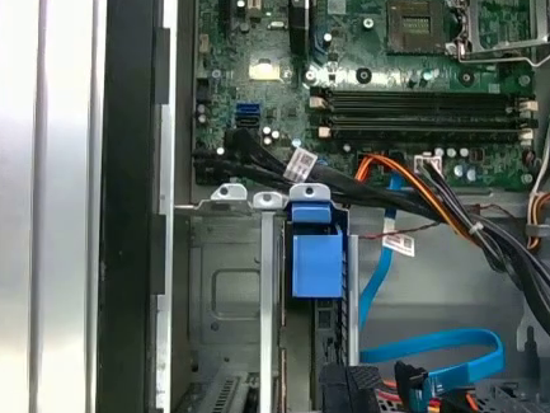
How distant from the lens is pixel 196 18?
1.182ft

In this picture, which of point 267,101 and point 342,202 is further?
point 267,101

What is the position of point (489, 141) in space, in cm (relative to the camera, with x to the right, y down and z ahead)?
(15.4, -4.7, 35.0)

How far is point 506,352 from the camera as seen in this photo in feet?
1.185

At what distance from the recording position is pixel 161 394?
0.664 ft

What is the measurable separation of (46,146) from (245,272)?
0.173 metres

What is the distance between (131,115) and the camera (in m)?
0.201

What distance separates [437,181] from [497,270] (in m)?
0.065

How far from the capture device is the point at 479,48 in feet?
1.130

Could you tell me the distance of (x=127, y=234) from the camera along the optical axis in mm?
199

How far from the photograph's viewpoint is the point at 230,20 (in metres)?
0.360

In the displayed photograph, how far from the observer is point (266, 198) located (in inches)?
8.55

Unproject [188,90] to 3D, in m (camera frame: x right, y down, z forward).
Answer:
(-0.057, -0.077, 0.341)

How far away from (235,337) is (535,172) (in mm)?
246

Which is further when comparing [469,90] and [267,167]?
[469,90]

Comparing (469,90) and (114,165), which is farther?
(469,90)

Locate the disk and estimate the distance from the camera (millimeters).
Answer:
[315, 259], 213 millimeters

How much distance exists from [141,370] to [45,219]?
0.221 metres
